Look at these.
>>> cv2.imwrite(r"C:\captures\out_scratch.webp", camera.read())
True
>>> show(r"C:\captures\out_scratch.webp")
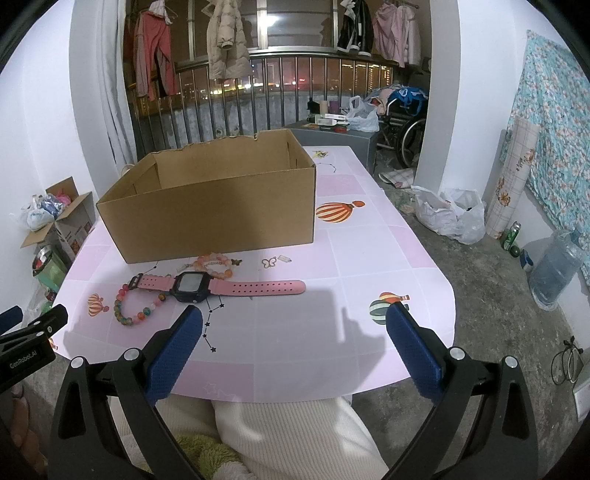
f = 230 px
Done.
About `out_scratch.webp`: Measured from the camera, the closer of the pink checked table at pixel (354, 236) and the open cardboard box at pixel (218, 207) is the open cardboard box.
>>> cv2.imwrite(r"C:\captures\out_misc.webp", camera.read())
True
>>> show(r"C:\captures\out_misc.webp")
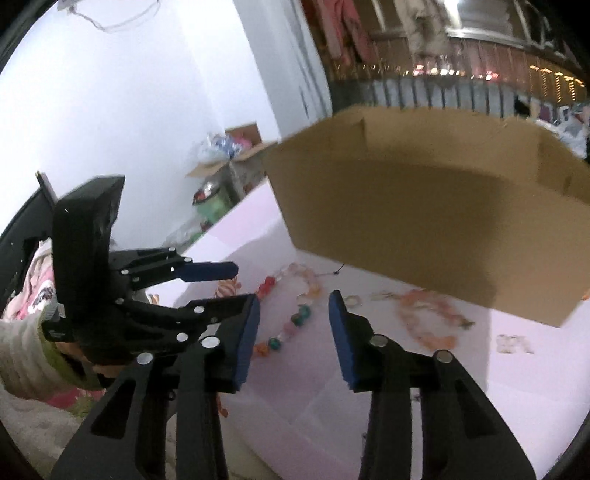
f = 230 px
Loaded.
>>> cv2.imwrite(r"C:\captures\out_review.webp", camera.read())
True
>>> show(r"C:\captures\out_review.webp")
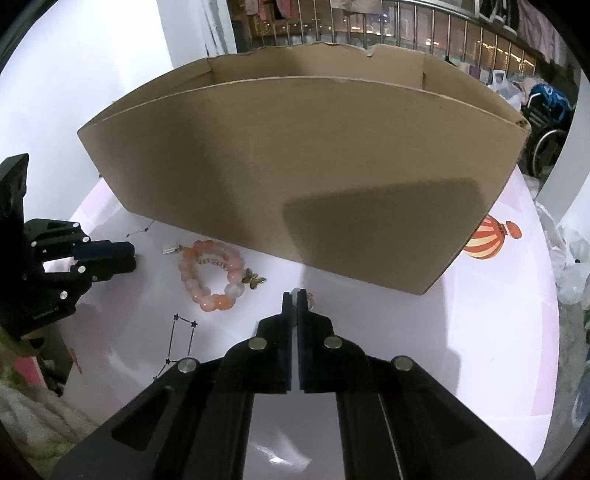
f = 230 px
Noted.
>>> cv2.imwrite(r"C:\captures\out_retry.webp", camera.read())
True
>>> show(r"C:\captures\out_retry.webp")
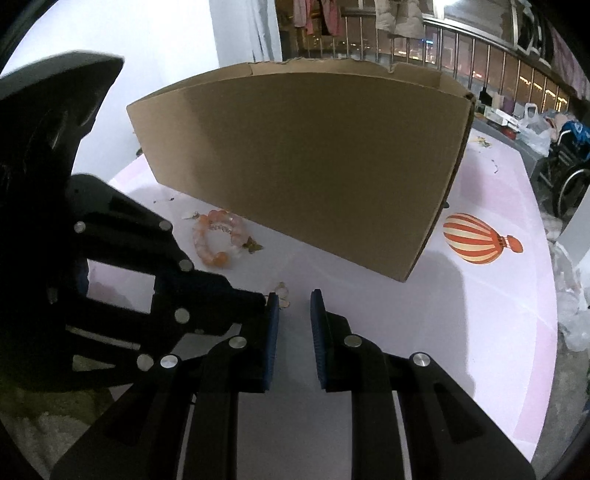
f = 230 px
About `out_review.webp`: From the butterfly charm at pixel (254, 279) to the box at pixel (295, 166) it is 8.4 centimeters.
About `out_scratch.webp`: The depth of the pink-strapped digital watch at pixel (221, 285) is 25.5 centimeters.
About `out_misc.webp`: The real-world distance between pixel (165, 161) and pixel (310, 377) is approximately 155.9 centimeters.
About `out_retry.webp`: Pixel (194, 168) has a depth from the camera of 17.4 centimeters.
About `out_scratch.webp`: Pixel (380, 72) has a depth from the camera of 176.0 centimeters.
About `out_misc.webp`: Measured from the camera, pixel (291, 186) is 19.3 centimeters away.
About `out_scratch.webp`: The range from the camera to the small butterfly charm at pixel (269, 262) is 28.9 centimeters.
